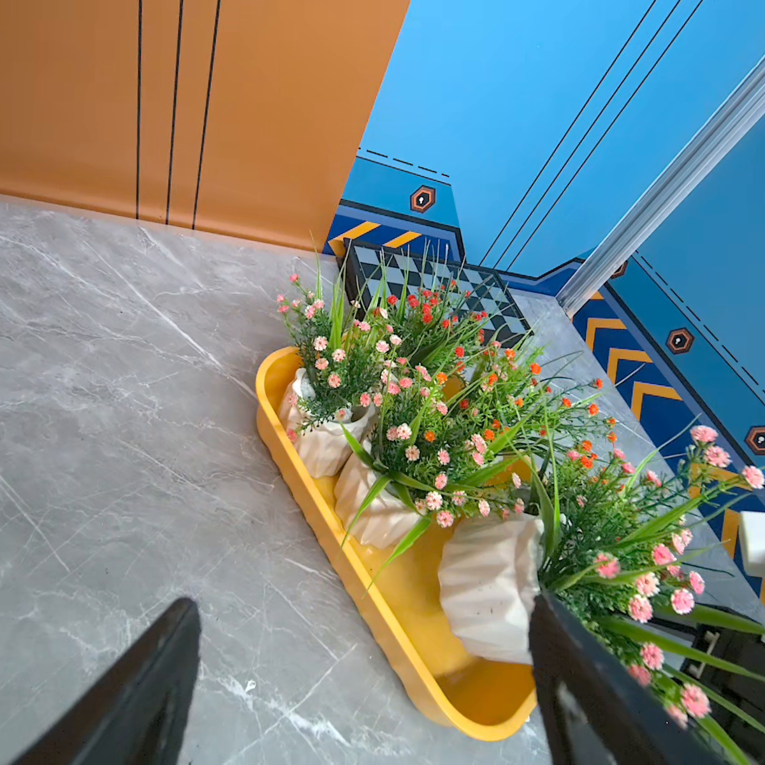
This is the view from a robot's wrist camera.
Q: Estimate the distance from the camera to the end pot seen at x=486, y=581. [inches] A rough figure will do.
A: 12 inches
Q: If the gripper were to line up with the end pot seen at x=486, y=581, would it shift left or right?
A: right
